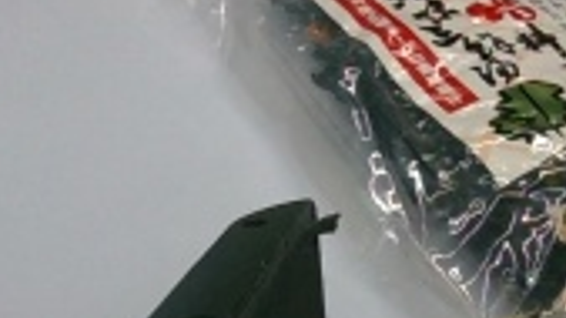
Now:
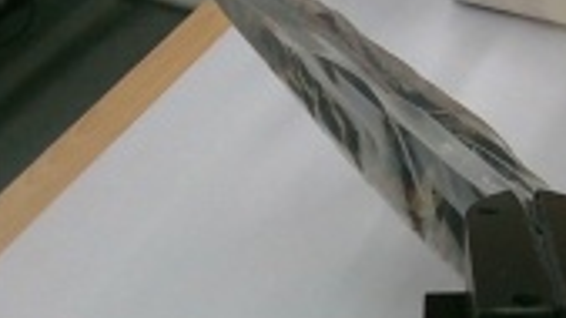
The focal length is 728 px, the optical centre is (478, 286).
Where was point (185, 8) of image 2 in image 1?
out of view
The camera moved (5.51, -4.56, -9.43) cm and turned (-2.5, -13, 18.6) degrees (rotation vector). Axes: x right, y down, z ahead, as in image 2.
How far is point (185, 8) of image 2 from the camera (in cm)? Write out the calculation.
Match in image 1: out of view, so can't triangulate
Estimated depth: about 174.8 cm
